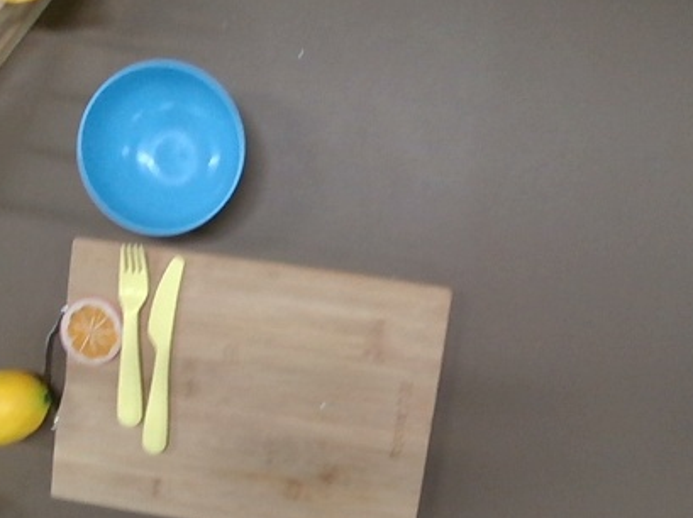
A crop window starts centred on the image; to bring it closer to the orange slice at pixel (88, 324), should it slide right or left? left
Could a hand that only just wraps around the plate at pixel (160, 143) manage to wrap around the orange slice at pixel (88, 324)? yes
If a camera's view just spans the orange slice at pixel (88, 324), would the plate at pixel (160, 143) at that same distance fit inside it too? no
